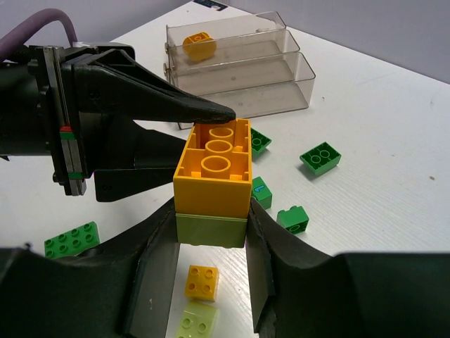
### please estimate depth for the orange lego @ (213,174)
(in centimetres)
I'd estimate 11.8 cm.

### What distance lies between the orange-yellow face brick @ (202,281) and the tips of the gripper in centimetres?
The orange-yellow face brick @ (202,281) is 17.6 cm away.

### how much left or right till im lined up with the lime green lego @ (195,230)
(in centimetres)
Approximately 0.8 cm left.

